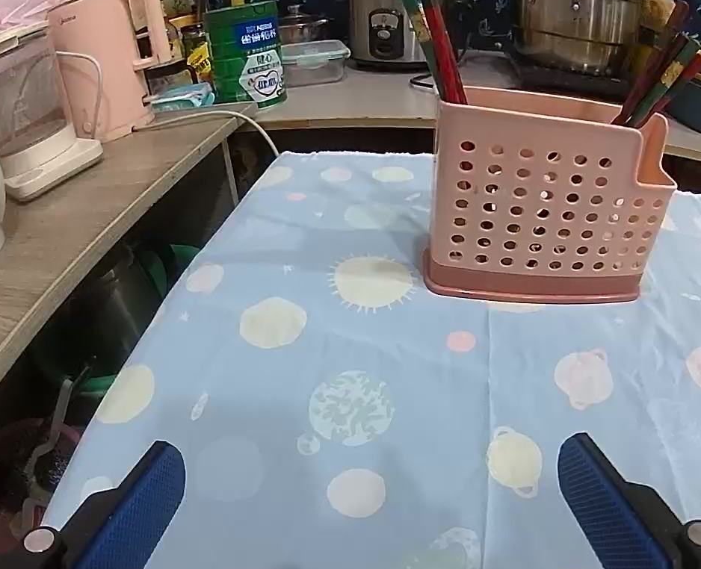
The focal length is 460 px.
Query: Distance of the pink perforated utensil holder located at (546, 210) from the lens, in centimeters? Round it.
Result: About 29 cm
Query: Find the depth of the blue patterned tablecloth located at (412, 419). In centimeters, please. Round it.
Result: About 26 cm
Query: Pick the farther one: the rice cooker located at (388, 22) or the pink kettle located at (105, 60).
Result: The rice cooker
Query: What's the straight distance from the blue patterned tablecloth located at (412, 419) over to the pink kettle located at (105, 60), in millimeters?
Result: About 641 mm
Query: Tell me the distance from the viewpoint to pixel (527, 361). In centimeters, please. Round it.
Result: About 28 cm
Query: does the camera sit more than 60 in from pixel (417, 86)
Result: No
